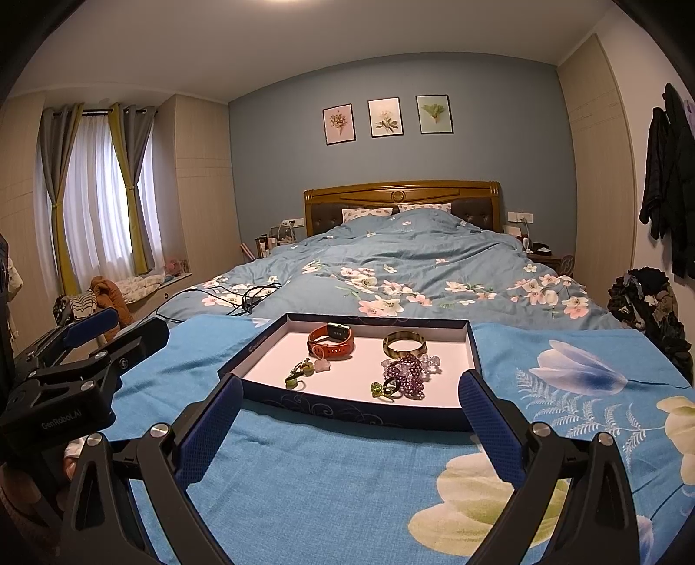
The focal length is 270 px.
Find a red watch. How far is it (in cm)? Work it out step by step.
Position in the image: (336, 332)
Edge pixels: (307, 342), (353, 338)
Apparent size = √((353 − 307)² + (342 − 338)²) = 46 px
Physical size ≈ 6.6 cm
Distance = focal length × physical size / apparent size = 270 × 6.6 / 46 = 38.7 cm
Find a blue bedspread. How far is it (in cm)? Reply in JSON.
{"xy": [293, 489], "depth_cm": 17.6}
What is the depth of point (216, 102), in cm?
212.3
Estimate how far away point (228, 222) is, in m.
2.693
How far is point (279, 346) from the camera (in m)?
0.404
